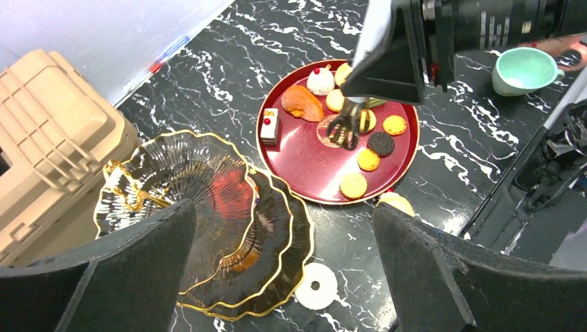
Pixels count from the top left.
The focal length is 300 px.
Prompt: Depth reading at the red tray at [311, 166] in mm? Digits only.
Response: 565

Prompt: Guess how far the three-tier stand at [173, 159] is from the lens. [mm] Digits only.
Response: 323

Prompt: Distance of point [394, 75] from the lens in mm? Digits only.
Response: 244

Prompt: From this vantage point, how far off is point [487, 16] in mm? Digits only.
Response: 191

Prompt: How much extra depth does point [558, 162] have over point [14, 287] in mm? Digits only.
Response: 448

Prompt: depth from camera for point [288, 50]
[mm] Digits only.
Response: 668

